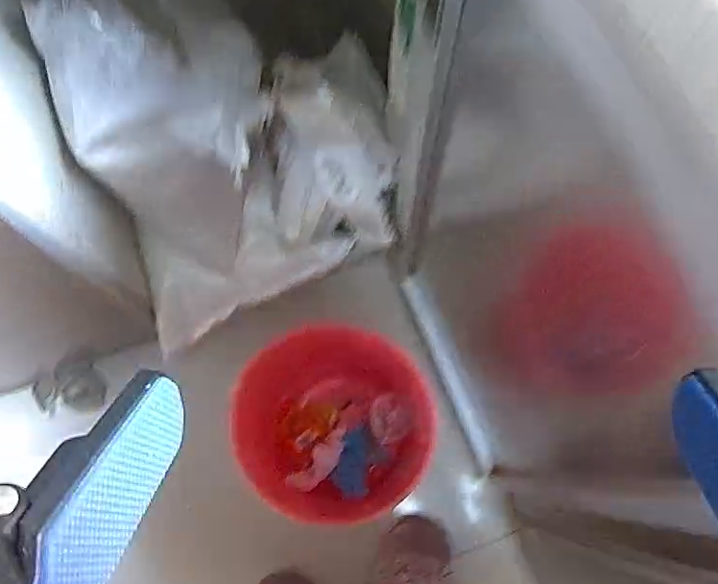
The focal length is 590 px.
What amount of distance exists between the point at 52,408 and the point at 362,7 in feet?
2.634

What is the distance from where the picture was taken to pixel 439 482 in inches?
32.39

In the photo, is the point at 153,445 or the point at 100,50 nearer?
the point at 153,445

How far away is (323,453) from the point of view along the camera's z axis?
0.754 meters

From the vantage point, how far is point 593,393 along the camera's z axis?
0.323 m

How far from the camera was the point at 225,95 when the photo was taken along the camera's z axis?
50.9 cm

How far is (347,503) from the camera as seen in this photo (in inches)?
27.87

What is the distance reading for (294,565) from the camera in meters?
0.842

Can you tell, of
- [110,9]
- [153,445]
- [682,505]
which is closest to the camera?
[153,445]

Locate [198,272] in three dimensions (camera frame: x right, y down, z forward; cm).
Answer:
(-22.4, -2.3, 79.3)

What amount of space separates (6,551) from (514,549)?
0.871 m

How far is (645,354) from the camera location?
239 millimetres

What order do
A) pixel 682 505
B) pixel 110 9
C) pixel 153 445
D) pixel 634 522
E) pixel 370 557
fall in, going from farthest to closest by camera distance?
pixel 370 557 > pixel 110 9 > pixel 634 522 > pixel 682 505 > pixel 153 445

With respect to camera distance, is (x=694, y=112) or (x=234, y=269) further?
(x=234, y=269)

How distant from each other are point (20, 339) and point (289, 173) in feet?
1.397

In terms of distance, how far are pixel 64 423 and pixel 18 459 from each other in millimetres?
123

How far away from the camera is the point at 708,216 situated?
0.155 meters

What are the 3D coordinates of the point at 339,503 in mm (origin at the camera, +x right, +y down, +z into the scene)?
(-30, 267, 703)

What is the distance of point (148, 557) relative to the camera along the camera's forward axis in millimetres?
843

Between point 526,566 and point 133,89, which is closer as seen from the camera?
point 133,89

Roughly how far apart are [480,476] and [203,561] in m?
0.454

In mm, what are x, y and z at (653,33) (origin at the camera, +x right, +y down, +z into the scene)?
(87, -75, 144)

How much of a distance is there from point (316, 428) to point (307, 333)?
6.32 inches
